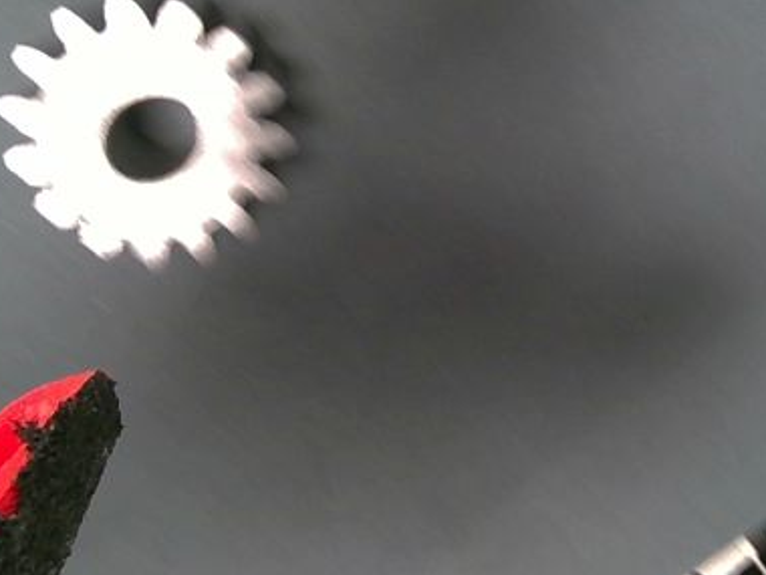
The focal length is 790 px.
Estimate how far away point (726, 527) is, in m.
0.198
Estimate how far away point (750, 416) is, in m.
0.188
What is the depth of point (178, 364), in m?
0.155
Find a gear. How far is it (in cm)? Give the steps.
Pixel: (113, 69)
Endpoints: (20, 44), (250, 201)
Apparent span = sqrt((250 - 20)**2 + (201 - 44)**2) = 278 px
Actual span ~ 4.6 cm
Depth = focal length * actual span / apparent span = 790 * 4.6 / 278 = 13.1 cm
